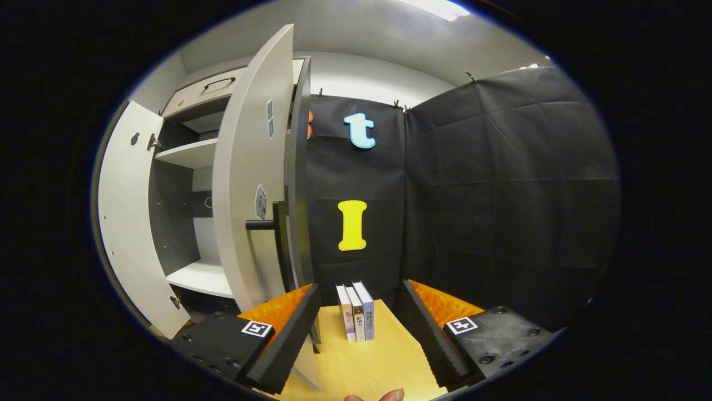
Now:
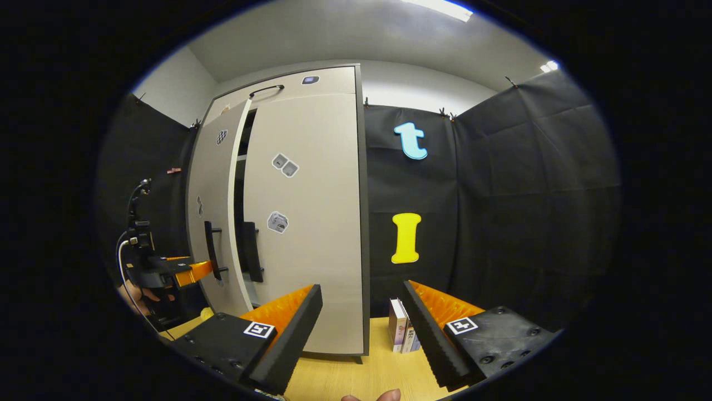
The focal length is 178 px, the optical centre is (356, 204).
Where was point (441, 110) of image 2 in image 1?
[396, 102]
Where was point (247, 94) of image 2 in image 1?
[203, 86]
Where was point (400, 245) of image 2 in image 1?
[346, 232]
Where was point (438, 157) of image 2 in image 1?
[387, 147]
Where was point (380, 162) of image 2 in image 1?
[327, 151]
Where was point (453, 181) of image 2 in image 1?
[400, 170]
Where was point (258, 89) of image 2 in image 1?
[213, 82]
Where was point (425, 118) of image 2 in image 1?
[378, 110]
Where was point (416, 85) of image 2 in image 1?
[374, 77]
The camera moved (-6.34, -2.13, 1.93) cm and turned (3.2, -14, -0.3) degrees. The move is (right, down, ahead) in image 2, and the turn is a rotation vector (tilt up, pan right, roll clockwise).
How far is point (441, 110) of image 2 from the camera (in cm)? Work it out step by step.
In image 1: (396, 102)
Lens distortion: too large to triangulate
Estimated depth ≈ 107.8 cm
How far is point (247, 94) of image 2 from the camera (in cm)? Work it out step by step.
In image 1: (203, 86)
Lens distortion: too large to triangulate
Estimated depth ≈ 36.7 cm
